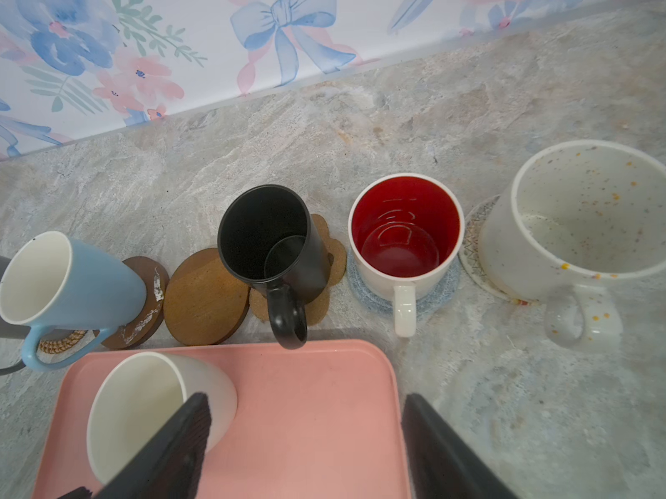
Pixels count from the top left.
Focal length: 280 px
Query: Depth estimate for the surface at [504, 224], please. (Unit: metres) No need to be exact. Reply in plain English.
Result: Roughly 0.20 m from the viewpoint.
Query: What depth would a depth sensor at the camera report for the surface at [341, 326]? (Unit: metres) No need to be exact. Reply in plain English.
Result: Depth: 0.29 m.
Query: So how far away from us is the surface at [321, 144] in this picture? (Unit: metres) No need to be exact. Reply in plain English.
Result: About 0.37 m.
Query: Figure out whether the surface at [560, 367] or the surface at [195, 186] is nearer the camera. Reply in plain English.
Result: Should be the surface at [560, 367].
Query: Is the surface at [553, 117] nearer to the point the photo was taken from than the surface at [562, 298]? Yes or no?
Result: no
